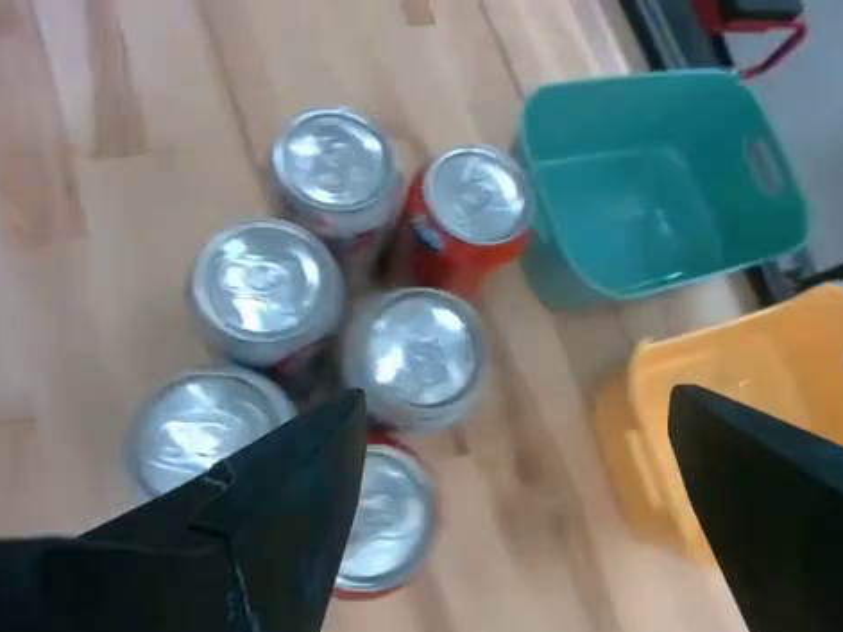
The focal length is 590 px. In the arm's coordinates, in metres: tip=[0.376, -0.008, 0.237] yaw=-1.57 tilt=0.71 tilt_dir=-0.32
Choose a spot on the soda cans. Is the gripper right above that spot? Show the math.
Soda cans: pixel (416, 355)
Going straight down, the gripper lands at: (414, 464)
Offset right in the image ≈ -0.002 m
Offset up in the image ≈ 0.044 m
Image right, in the arm's axes = (cos(yaw), sin(yaw)) = (cos(-1.57), sin(-1.57)) = (0.001, -1.000)
Image up, in the arm's axes = (-sin(yaw), cos(yaw)) = (1.000, 0.001)
Move = offset right × image right + offset up × image up = -0.002 × (0.001, -1.000) + 0.044 × (1.000, 0.001) = (0.044, 0.002) m
Target = tip + move = (0.376, -0.008) + (0.044, 0.002) = (0.420, -0.006) m
Distance to move = √(0.044² + 0.002²) = 0.044 m
Lined up (within 0.02 m)? 0.044 ≥ 0.02, so no
